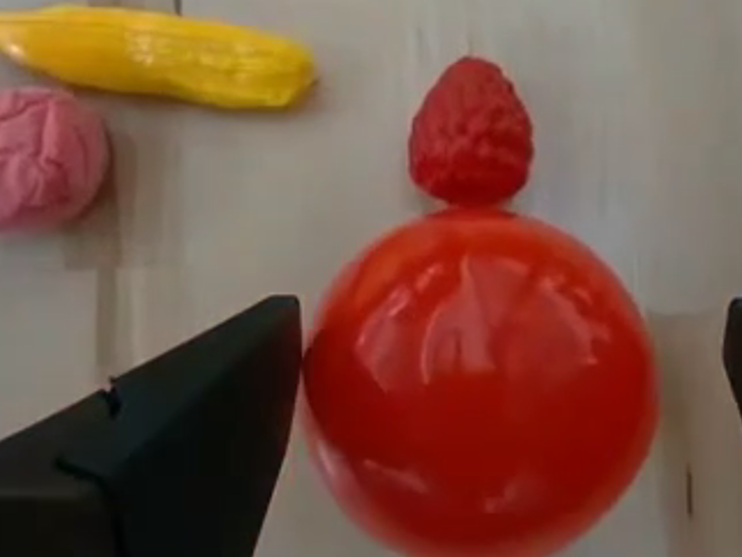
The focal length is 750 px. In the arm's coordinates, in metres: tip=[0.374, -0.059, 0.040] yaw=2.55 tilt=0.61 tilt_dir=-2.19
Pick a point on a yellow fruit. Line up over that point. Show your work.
Yellow fruit: pixel (127, 51)
Spot straight below the gripper: (517, 328)
Offset right in the image ≈ -0.070 m
Offset up in the image ≈ 0.053 m
Image right, in the arm's axes = (cos(yaw), sin(yaw)) = (cos(2.55), sin(2.55)) = (-0.830, 0.558)
Image up, in the arm's axes = (-sin(yaw), cos(yaw)) = (-0.558, -0.830)
Move = offset right × image right + offset up × image up = -0.070 × (-0.830, 0.558) + 0.053 × (-0.558, -0.830) = (0.029, -0.083) m
New position = tip + move = (0.374, -0.059) + (0.029, -0.083) = (0.403, -0.142) m
Length of the move = √(0.029² + (-0.083)²) = 0.088 m
Lined up before the move (within 0.02 m)? 0.088 ≥ 0.02, so no
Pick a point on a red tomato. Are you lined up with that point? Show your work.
Red tomato: pixel (480, 387)
Spot straight below the gripper: (517, 328)
Offset right in the image ≈ -0.006 m
Offset up in the image ≈ -0.009 m
Image right, in the arm's axes = (cos(yaw), sin(yaw)) = (cos(2.55), sin(2.55)) = (-0.830, 0.558)
Image up, in the arm's axes = (-sin(yaw), cos(yaw)) = (-0.558, -0.830)
Move = offset right × image right + offset up × image up = -0.006 × (-0.830, 0.558) + (-0.009) × (-0.558, -0.830) = (0.010, 0.004) m
New position = tip + move = (0.374, -0.059) + (0.010, 0.004) = (0.384, -0.055) m
Length of the move = √(0.010² + 0.004²) = 0.011 m
Lined up (within 0.02 m)? 0.011 < 0.02, so yes
